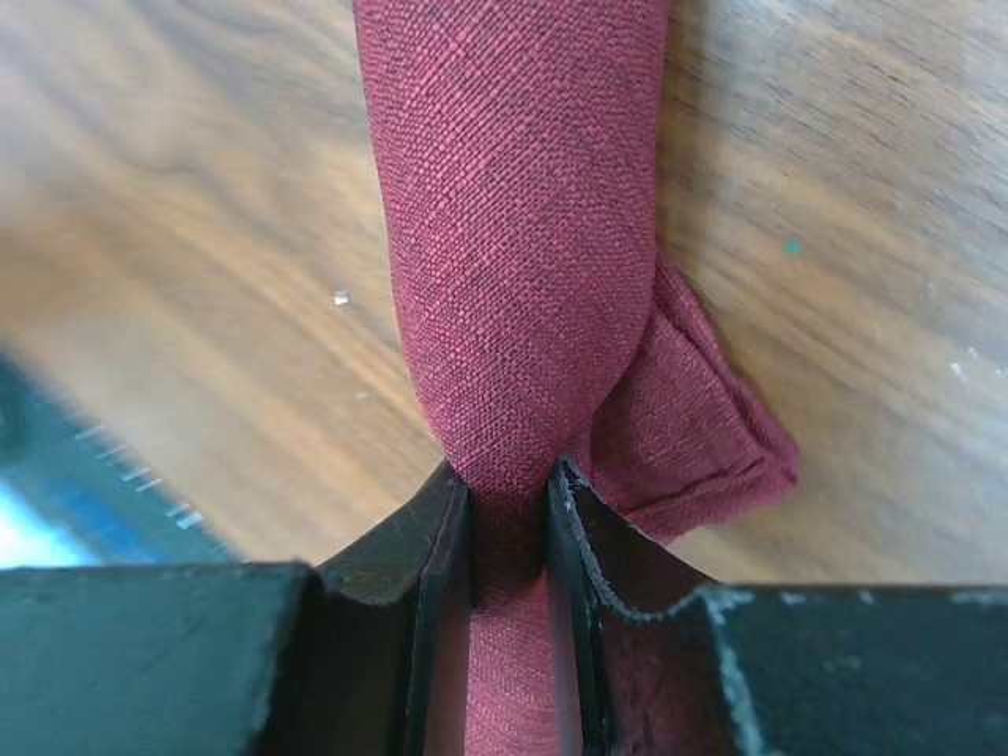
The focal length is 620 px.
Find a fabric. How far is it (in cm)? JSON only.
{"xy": [558, 337], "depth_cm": 10.9}
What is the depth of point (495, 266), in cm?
10.3
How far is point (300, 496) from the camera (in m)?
0.23
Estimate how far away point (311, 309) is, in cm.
18.2
